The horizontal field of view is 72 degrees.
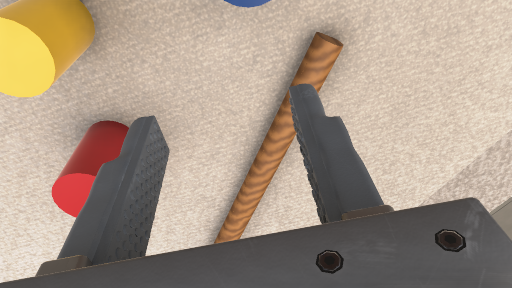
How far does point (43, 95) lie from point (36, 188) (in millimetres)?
100

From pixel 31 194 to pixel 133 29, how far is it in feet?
0.629

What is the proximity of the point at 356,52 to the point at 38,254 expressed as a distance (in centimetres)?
37.1

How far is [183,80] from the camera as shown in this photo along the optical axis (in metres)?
0.269

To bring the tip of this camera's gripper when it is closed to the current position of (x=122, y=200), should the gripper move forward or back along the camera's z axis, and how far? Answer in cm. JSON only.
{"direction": "back", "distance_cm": 4.6}

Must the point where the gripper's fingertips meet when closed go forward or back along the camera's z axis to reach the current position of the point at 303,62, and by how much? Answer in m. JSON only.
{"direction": "forward", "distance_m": 0.102}

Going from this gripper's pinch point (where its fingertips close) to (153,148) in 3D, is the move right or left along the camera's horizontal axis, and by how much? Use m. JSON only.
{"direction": "left", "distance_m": 0.027}

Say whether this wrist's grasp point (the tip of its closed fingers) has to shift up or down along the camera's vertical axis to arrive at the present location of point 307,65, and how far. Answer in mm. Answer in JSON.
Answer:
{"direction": "up", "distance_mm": 46}

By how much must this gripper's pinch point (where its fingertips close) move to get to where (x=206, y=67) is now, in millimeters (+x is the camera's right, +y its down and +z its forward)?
(-24, -47, 110)

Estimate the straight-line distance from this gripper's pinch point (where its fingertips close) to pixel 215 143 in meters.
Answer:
0.152

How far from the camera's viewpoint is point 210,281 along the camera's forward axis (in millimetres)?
63

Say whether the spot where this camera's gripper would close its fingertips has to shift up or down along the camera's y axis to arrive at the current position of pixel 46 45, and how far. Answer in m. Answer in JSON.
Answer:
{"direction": "up", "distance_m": 0.040}

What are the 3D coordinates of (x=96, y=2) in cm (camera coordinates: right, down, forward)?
(-10.6, -9.4, 23.4)

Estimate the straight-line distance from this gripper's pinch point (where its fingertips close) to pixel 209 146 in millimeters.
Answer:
154

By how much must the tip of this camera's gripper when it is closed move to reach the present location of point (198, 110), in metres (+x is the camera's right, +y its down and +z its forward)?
(-0.033, -0.017, 0.130)

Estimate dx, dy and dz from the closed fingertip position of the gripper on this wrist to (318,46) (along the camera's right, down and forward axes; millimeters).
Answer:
(56, -57, 90)

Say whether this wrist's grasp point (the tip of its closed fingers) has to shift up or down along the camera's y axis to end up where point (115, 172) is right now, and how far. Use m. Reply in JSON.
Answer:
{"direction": "down", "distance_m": 0.020}

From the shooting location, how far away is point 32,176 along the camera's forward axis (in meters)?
0.312

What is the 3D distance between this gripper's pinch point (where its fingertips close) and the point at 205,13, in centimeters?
12.0

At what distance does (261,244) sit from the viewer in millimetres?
67
